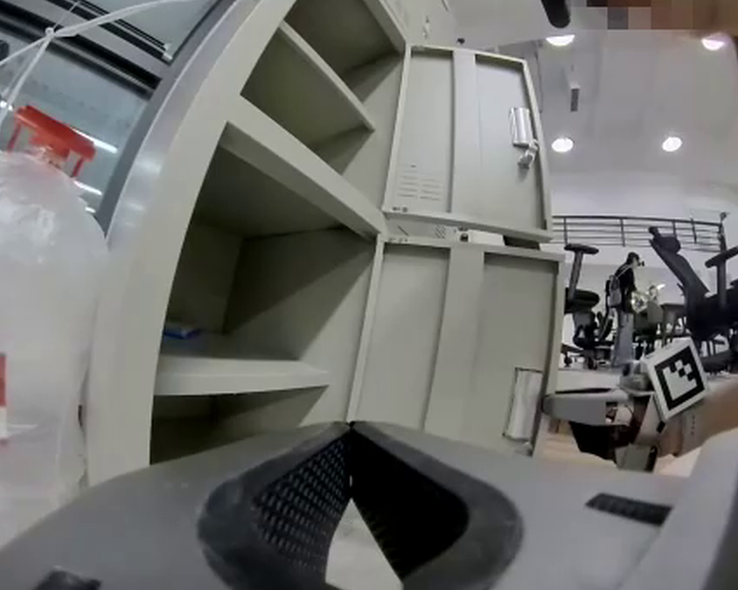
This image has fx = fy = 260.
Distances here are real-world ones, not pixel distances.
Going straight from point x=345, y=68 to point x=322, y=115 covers 10.1 inches.
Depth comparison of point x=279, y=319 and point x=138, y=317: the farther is point x=279, y=319.
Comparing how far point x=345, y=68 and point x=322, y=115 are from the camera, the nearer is point x=322, y=115.
